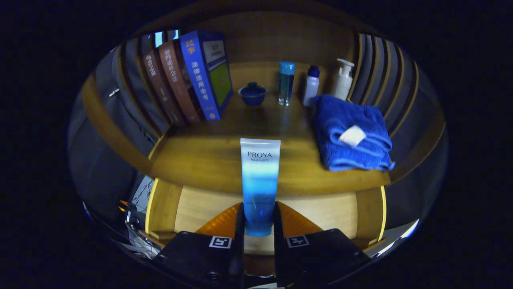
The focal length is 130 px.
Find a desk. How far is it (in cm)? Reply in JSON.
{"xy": [200, 156], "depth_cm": 23.7}
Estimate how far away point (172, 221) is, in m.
0.231
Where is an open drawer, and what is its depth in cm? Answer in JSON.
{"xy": [200, 208], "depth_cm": 27.2}
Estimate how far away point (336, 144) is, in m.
0.183
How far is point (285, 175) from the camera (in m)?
0.206
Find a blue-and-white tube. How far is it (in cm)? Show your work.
Pixel: (259, 176)
Edges: (242, 187), (277, 189)
Size in pixels = √((277 - 242)² + (189 - 187)²) = 35 px
Actual size ≈ 3.1 cm
Distance from the camera = focal length · actual size / size in pixels = 130 · 3.1 / 35 = 11.5 cm
